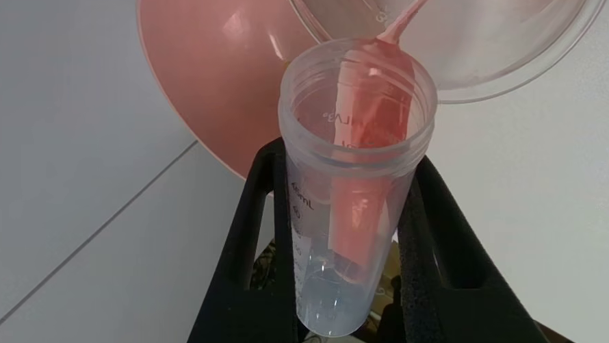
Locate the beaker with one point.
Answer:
(520, 29)

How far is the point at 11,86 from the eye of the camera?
261mm

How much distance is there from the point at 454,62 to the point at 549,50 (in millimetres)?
47

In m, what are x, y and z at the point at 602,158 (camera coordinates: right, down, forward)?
(0.152, -0.007, 0.223)

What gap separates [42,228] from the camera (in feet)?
1.078

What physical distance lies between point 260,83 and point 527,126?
0.538 feet

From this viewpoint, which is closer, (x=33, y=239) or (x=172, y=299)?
(x=33, y=239)

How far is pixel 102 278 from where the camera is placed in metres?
0.414

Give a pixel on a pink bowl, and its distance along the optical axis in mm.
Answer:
(206, 48), 276 mm

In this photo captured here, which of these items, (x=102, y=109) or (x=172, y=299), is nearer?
(x=102, y=109)

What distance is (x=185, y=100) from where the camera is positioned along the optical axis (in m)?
0.280

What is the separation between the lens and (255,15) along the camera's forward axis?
0.267m

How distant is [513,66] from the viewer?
0.218m

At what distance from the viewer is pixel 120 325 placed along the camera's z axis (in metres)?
0.477

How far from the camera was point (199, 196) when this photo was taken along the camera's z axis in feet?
1.656

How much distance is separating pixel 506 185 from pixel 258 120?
6.41 inches

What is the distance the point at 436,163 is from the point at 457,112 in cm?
4.8

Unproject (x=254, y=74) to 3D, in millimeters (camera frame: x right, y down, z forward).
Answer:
(-33, -64, 291)

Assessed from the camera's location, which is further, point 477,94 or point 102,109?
point 102,109
